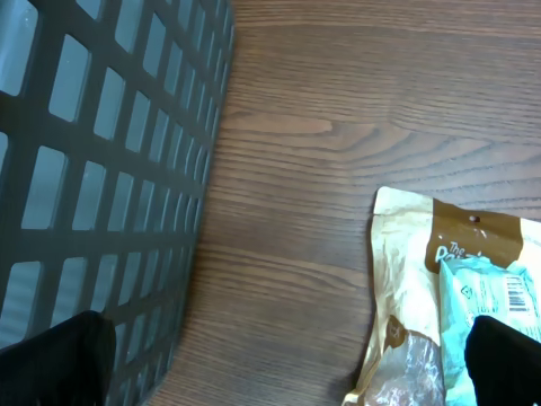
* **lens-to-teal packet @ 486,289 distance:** 10 in
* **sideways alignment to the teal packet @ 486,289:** right: 5 in
